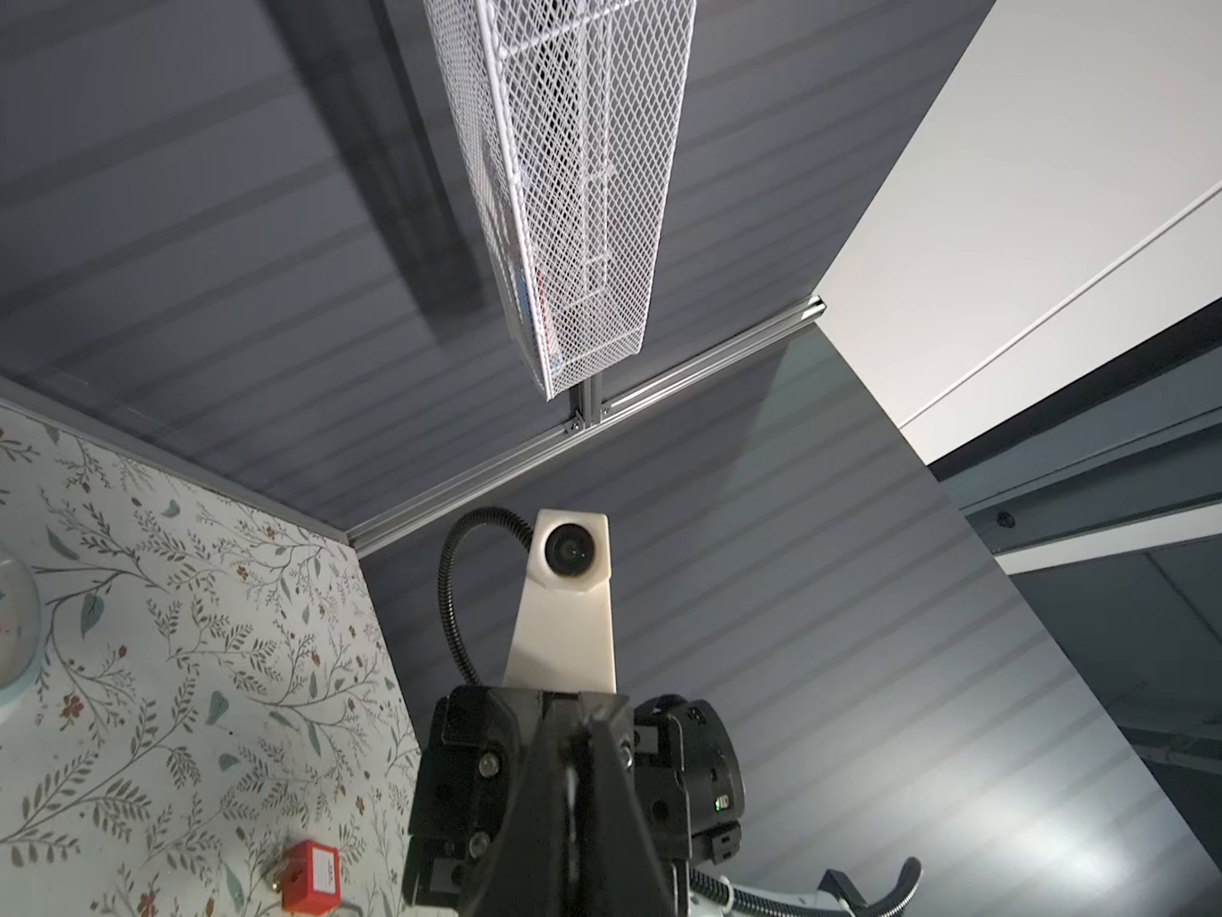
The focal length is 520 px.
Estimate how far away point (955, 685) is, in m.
0.780
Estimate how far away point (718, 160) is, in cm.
53.4
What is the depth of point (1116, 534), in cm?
205.2
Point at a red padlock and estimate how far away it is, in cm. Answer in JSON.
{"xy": [311, 861], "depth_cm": 40.2}
